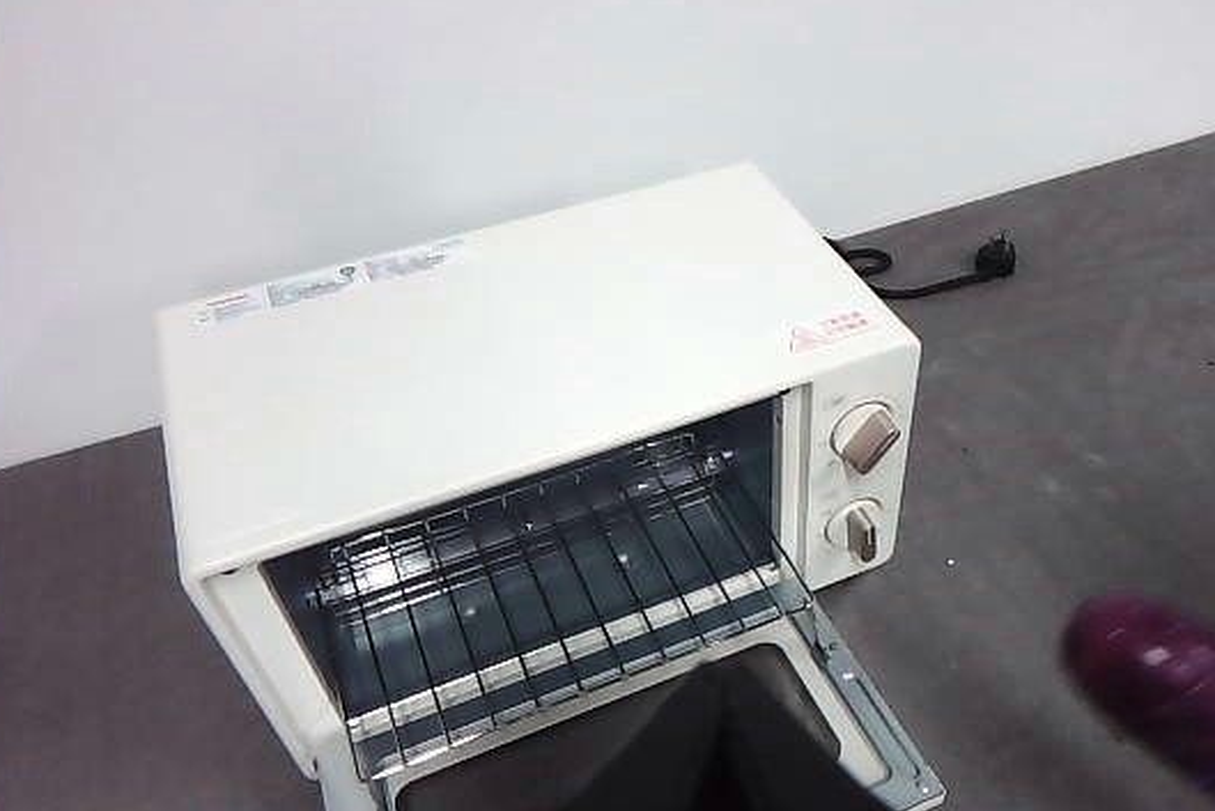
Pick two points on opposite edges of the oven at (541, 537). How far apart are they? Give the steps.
True size ≈ 36.2 cm
Edge pixels: (192, 598), (900, 476)
Size in the image = √((900 − 192)² + (598 − 476)²) = 718 px
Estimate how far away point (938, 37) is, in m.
0.87
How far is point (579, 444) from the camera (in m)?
0.48
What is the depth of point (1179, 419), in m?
0.78
